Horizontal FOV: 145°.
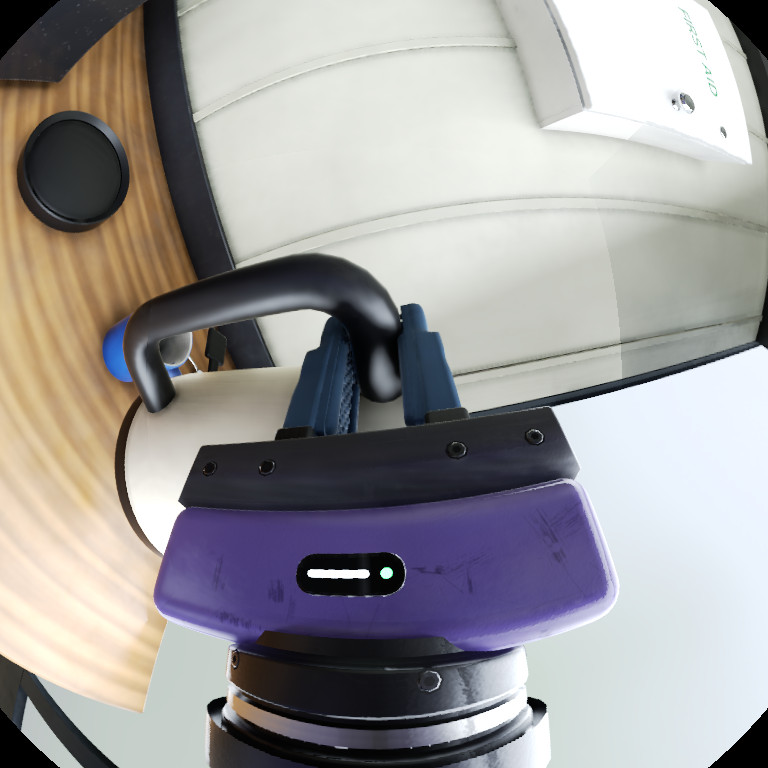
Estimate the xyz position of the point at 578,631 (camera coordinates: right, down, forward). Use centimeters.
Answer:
(24.5, 31.1, 23.3)

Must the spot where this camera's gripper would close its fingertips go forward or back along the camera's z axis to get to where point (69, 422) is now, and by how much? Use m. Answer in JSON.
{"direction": "forward", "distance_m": 0.037}

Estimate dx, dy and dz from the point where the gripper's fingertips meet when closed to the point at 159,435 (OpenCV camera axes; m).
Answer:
(-0.125, 0.055, -0.013)

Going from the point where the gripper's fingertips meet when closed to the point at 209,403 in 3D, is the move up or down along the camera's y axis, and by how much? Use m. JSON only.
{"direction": "down", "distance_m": 0.036}

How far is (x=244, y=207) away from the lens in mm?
397

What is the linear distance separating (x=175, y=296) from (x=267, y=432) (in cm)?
7.8

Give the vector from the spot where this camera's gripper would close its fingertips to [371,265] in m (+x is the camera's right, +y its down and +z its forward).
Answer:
(-0.017, -0.162, 0.304)

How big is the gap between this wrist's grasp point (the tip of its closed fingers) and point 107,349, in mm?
321

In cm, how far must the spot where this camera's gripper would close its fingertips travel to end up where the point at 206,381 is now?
11.3

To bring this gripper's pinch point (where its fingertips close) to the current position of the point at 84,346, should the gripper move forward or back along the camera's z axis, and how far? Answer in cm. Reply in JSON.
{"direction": "forward", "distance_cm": 6.6}

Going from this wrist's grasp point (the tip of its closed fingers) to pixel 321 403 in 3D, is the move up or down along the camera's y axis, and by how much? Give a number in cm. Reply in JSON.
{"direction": "down", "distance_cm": 3.2}

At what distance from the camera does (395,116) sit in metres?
0.32

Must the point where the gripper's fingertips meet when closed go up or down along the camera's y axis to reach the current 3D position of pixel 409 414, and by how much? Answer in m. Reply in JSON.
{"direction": "down", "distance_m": 0.034}

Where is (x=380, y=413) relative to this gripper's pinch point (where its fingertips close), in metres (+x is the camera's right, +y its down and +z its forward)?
(0.002, 0.039, -0.012)

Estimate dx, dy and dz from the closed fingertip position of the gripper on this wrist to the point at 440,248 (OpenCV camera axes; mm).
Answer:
(92, -187, 286)

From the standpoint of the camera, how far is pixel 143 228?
30.7cm

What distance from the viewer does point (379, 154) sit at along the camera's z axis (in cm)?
35.9

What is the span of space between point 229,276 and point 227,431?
76mm

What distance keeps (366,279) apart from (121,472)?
0.601 feet

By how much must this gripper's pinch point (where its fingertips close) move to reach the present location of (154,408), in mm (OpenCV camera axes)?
(-136, 40, -5)
